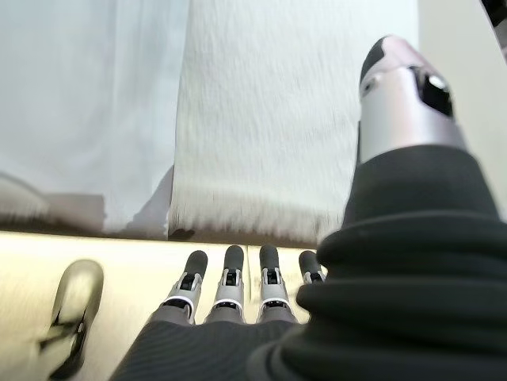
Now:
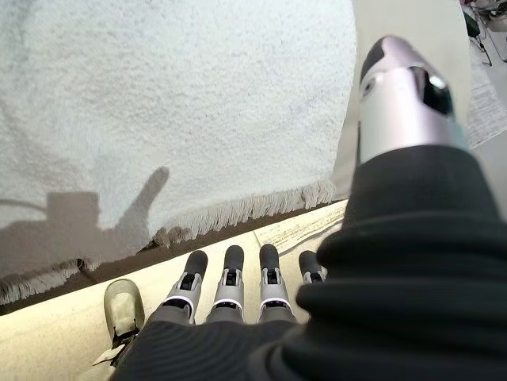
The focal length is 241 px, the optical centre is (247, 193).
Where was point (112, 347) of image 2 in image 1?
[49, 330]
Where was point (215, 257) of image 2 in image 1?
hidden
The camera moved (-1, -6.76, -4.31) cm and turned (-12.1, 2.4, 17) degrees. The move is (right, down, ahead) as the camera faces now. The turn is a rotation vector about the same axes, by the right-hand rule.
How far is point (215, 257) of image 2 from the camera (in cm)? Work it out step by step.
In image 1: hidden, so can't triangulate
Estimated depth ≈ 62.9 cm
